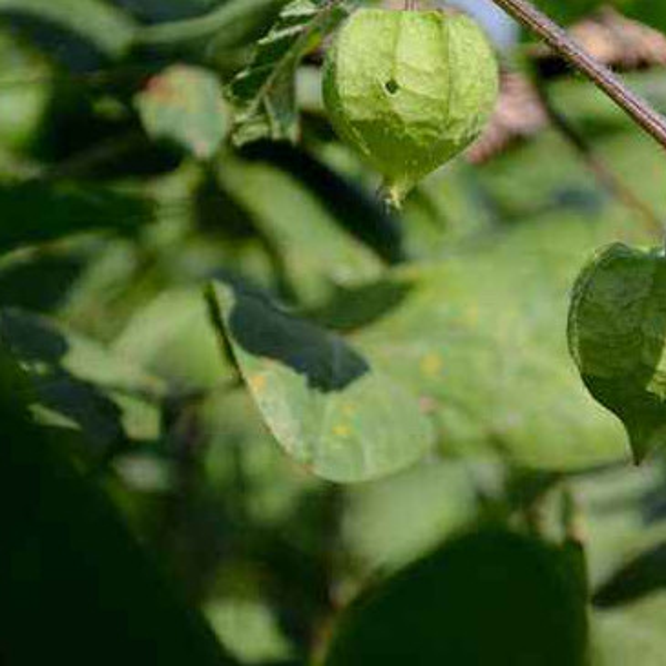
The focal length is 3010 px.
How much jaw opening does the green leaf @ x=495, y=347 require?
4.5 centimeters.
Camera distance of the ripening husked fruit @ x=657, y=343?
43.1 centimeters.
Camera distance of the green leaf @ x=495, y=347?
57.9 centimeters.
